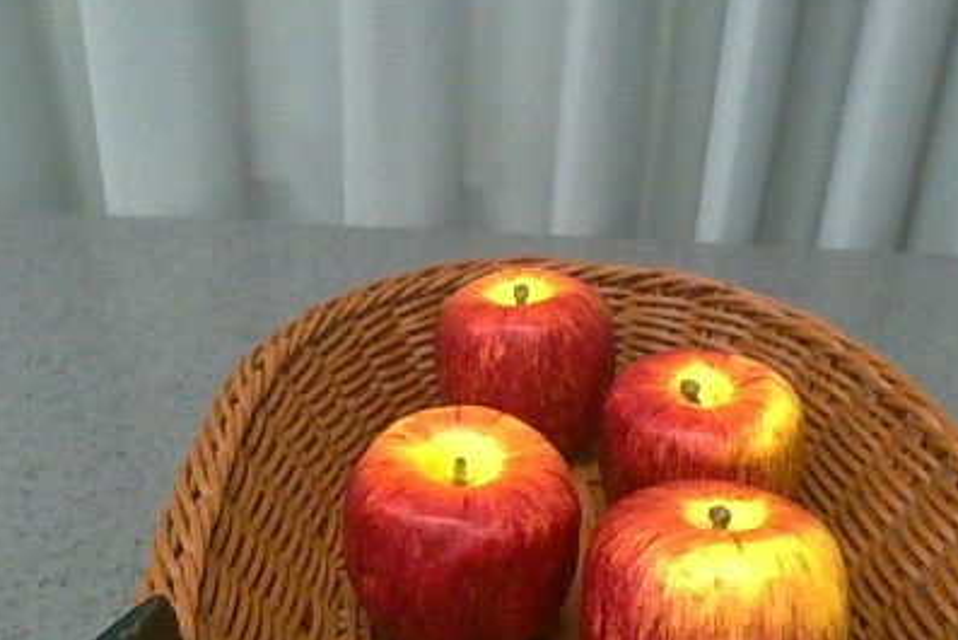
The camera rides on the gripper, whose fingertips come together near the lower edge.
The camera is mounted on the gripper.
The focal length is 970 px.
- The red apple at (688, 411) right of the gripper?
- Yes.
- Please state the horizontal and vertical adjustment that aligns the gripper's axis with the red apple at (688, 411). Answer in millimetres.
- Right: 57 millimetres, down: 85 millimetres.
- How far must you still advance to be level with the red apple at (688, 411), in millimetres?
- 187 millimetres.
